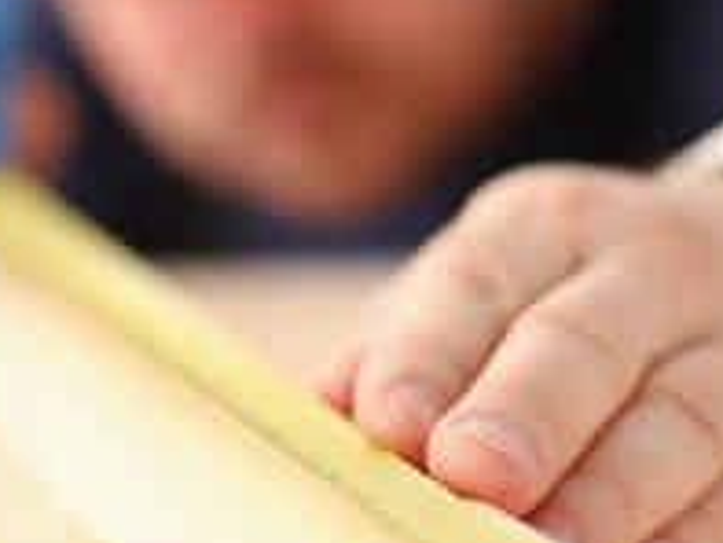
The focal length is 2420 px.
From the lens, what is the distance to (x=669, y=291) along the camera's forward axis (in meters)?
0.55

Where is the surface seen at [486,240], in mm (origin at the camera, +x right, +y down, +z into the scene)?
(29, -7, 559)

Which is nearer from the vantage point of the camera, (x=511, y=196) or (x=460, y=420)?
(x=460, y=420)

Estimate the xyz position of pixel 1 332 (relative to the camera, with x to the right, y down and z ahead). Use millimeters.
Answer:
(-110, 18, 736)

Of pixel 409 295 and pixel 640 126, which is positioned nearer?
pixel 409 295

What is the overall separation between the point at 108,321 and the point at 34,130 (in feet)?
2.20

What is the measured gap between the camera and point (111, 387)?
0.61m

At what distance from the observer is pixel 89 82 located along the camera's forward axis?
1503 mm

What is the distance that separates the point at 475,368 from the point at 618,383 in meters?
0.03

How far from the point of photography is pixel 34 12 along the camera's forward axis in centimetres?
152

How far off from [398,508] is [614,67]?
2.99 ft

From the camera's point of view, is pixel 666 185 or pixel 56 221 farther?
pixel 56 221

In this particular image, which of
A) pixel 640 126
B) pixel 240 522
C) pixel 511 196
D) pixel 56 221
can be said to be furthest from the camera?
pixel 640 126

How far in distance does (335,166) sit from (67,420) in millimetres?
674

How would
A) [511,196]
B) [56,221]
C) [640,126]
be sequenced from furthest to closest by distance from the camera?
[640,126], [56,221], [511,196]

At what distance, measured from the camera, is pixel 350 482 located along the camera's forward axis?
0.48 metres

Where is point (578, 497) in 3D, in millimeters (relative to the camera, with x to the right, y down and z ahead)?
(44, 46, 494)

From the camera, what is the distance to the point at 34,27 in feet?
5.00

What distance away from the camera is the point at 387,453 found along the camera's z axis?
0.51 metres

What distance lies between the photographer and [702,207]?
2.02 ft

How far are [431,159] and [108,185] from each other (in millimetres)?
245

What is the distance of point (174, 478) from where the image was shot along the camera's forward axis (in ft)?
1.69

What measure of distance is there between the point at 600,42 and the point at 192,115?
239mm
